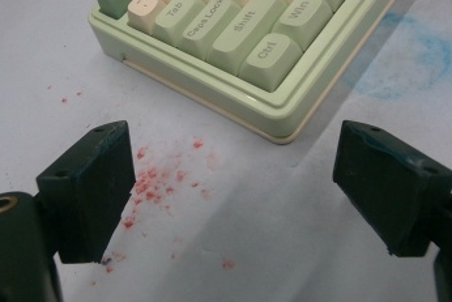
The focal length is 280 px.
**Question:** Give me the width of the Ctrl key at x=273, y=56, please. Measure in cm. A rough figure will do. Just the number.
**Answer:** 2

